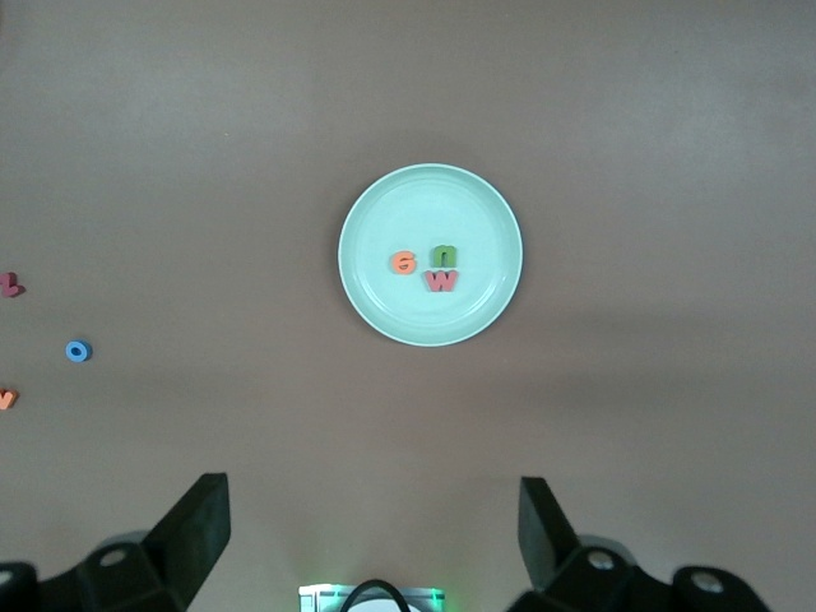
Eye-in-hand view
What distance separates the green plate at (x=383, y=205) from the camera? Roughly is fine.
About 539 millimeters from the camera.
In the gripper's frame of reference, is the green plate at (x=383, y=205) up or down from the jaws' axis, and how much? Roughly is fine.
127 millimeters up.
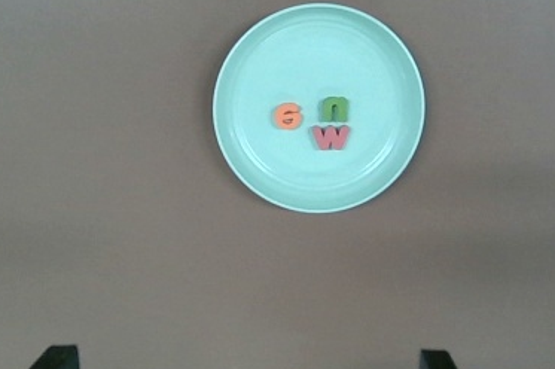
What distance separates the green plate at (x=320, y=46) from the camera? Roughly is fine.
About 547 millimeters from the camera.
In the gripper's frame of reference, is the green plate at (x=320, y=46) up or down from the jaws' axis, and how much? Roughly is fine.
115 millimeters up.
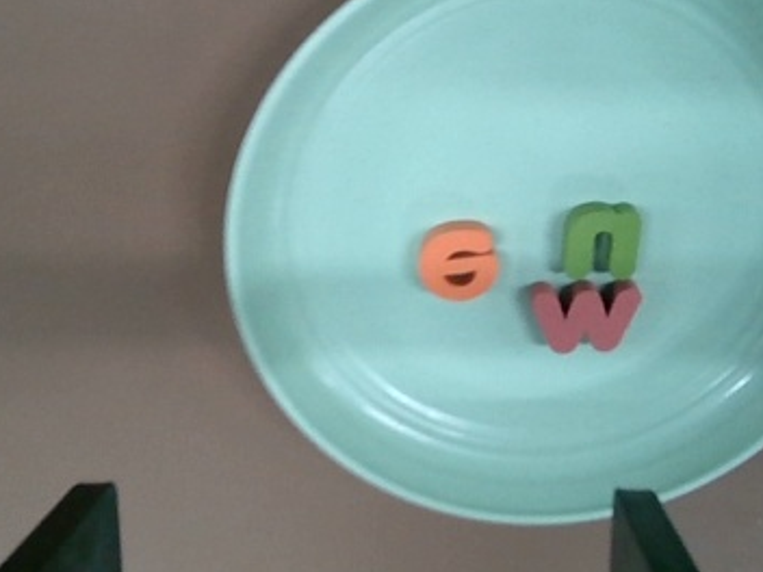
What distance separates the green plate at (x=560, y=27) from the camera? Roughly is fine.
About 244 millimeters from the camera.
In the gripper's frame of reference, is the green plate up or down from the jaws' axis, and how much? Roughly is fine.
101 millimeters up.
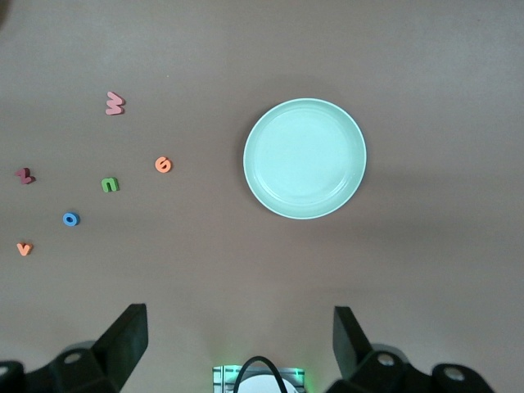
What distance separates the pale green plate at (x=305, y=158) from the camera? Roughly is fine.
About 532 millimeters from the camera.
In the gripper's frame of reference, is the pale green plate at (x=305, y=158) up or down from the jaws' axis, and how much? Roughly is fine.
82 millimeters up.
